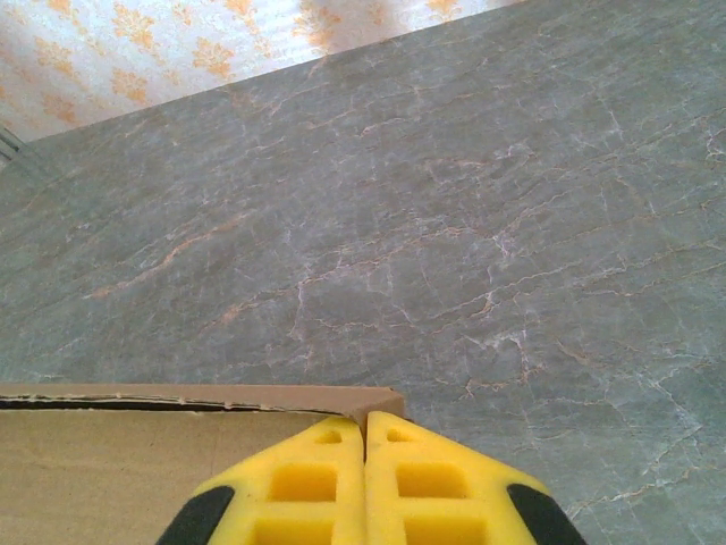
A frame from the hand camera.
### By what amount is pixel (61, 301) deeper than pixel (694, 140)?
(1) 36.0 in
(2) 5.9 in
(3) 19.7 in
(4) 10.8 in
2

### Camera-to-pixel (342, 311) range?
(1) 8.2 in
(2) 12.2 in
2

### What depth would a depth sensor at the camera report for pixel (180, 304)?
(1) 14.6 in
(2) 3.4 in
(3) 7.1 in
1

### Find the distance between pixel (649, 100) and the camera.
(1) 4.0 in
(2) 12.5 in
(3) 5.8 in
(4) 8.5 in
2

